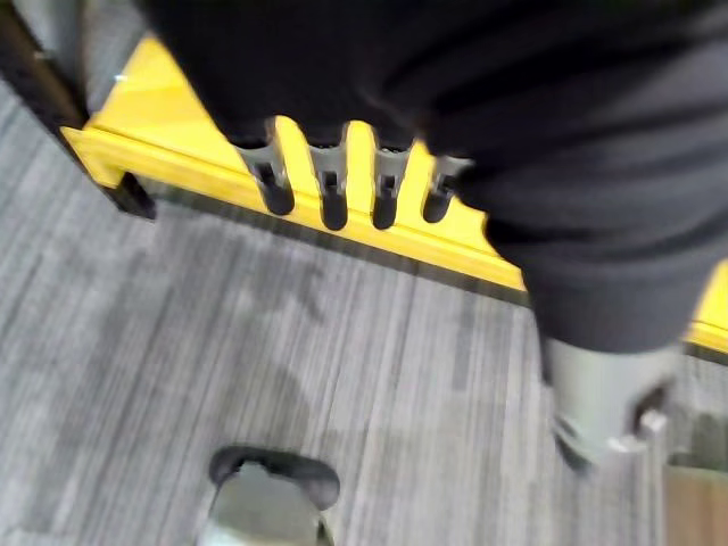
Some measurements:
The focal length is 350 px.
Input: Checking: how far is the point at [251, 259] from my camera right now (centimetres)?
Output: 60.7
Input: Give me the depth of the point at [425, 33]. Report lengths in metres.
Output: 0.049
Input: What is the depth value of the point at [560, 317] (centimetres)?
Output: 7.4
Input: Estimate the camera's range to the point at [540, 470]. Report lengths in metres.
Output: 0.638
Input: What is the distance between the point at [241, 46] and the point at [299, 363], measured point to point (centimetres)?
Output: 55.8
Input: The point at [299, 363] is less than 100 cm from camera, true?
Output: Yes
